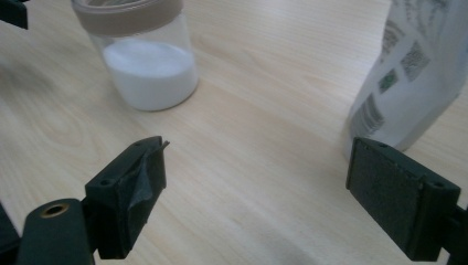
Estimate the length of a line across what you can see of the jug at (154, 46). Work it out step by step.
Actual span ≈ 7.3 cm
Edges: (102, 58), (189, 39)
Span in the image = sqrt((189 - 102)^2 + (58 - 39)^2) = 89 px
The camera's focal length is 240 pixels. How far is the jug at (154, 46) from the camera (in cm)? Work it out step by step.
Depth = focal length * actual span / span in the image = 240 * 7.3 / 89 = 19.7 cm
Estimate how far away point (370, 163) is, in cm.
8.2
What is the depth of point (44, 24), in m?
0.379
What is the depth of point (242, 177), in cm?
17.8
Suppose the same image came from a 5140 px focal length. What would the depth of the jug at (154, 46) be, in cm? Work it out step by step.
Depth = focal length * actual span / span in the image = 5140 * 7.3 / 89 = 421.6 cm
